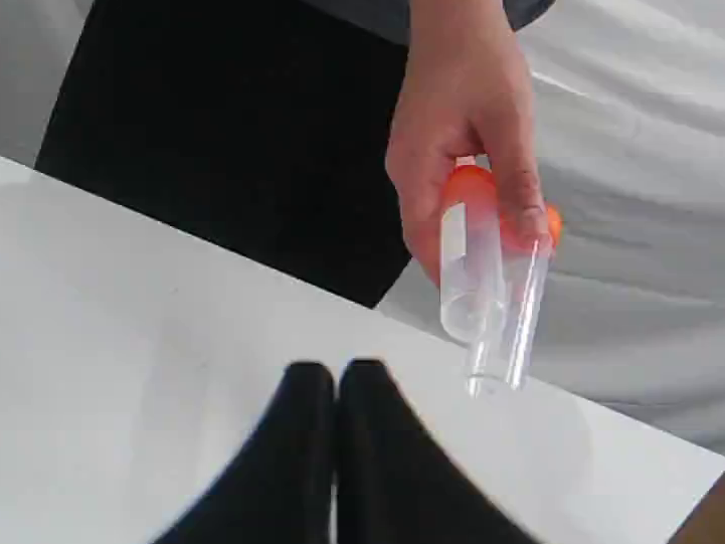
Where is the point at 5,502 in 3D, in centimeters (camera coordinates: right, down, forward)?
(-14.9, 9.6, 38.3)

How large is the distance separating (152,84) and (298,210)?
0.16 m

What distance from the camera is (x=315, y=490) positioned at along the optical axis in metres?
0.09

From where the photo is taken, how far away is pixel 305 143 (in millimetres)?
742

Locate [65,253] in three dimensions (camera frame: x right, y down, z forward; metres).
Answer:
(-0.192, -0.012, 0.580)

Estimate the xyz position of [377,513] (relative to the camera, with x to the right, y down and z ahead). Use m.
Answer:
(0.001, 0.022, 0.085)

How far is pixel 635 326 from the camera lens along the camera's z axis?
4.404 ft

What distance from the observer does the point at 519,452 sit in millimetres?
631

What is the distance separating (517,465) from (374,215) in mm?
266

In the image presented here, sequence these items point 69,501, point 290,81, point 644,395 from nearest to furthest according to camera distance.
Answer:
point 69,501 → point 290,81 → point 644,395

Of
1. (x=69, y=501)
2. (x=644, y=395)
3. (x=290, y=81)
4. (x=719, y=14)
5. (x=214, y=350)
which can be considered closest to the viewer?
(x=69, y=501)

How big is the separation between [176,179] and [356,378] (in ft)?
2.16

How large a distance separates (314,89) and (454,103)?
0.30 metres

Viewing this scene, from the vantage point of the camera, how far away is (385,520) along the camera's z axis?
82 millimetres

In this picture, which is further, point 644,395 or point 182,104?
point 644,395

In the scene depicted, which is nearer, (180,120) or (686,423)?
(180,120)

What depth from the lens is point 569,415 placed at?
0.72m

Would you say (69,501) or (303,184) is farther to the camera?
(303,184)

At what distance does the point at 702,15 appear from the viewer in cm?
109.2

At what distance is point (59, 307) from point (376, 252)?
13.66 inches

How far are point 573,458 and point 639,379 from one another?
0.78 m

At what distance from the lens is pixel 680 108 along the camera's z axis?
1150 mm

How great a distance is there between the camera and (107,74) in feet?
2.37
